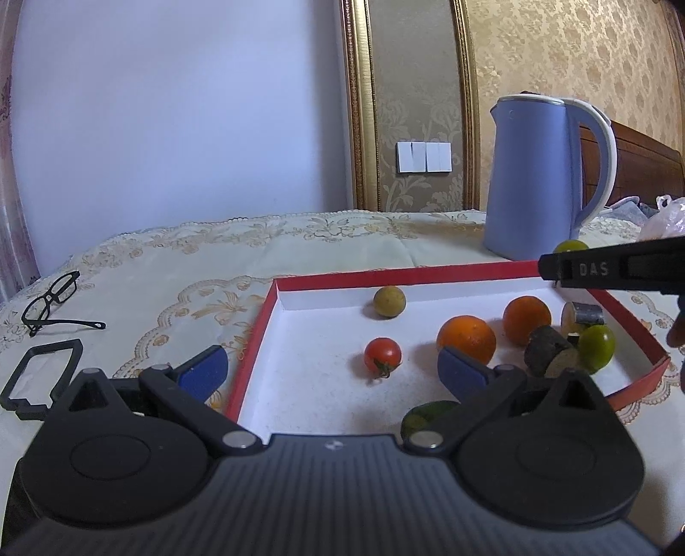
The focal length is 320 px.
Is the width of the red tomato at (381, 354) over 5 cm? nope
What depth direction, closer to the camera or farther from it, takes the blue electric kettle to the red tomato at (381, 354)? closer
Moving the blue electric kettle horizontally to reach the red-rimmed white tray at (300, 379): right or left? left
Is the yellow-brown round fruit at (388, 300) skinnier than 1.5 cm? nope
Which vertical direction in the frame gets the blue electric kettle over to the green tomato at (595, 342)? down
With respect to the red-rimmed white tray at (300, 379), what is the relative position of the red tomato at (381, 354) along the camera's left/right, up/down and forward/back axes? Answer in cm. Positive means right and down and forward. (5.6, -2.2, -1.1)
If the yellow-brown round fruit at (388, 300) marks the destination, how far should the green tomato at (595, 342) travel left/right, up/down and forward/back as the camera sees it? Answer in cm. Count right and down and forward as positive. (-14.9, -2.9, 10.2)
